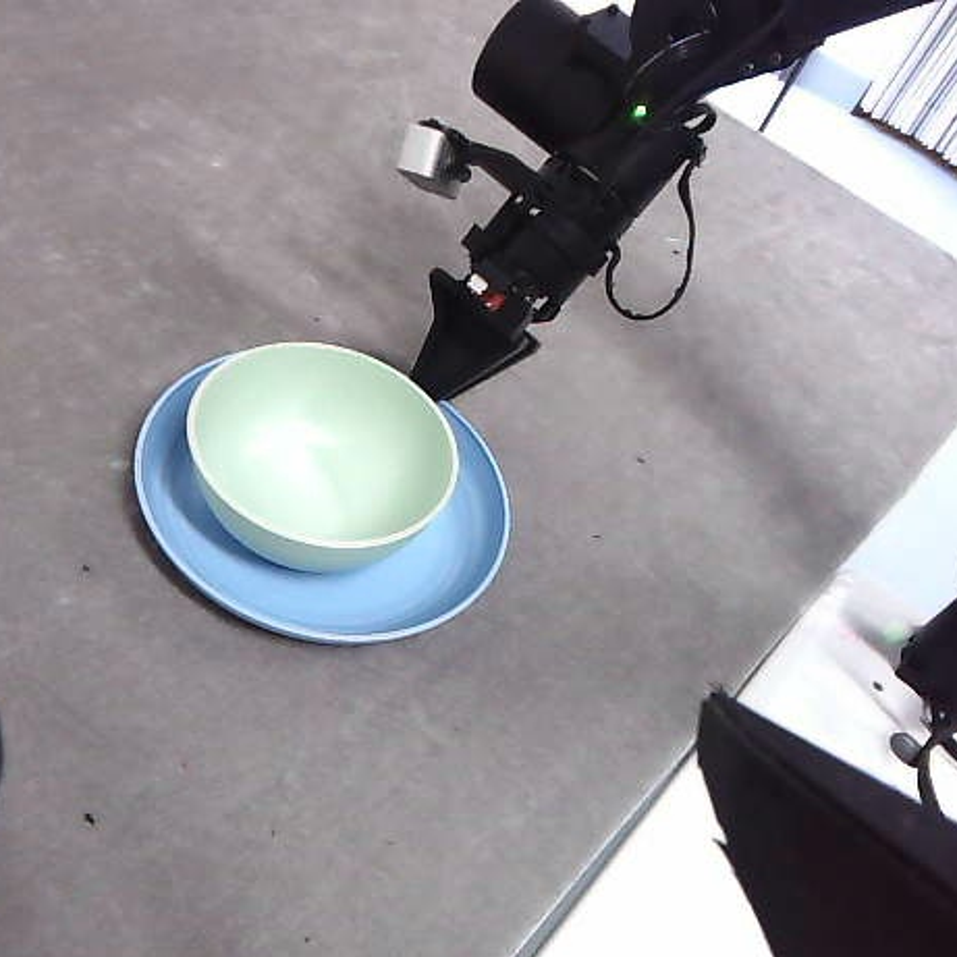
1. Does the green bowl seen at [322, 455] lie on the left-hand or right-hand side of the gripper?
The green bowl seen at [322, 455]? left.
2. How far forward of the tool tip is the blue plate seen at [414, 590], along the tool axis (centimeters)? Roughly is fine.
33 centimeters in the pointing direction.
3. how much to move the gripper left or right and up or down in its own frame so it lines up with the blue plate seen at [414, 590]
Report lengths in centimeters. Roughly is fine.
Aligning the claw with the blue plate seen at [414, 590] in the tool frame takes 3 centimeters to the right and 14 centimeters down.
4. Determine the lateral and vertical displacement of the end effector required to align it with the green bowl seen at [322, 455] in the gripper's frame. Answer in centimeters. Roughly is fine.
To center the green bowl seen at [322, 455] on the tool axis, the gripper moves 2 centimeters to the left and 9 centimeters down.
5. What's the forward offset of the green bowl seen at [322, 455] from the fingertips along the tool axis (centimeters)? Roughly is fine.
The green bowl seen at [322, 455] is 39 centimeters ahead.
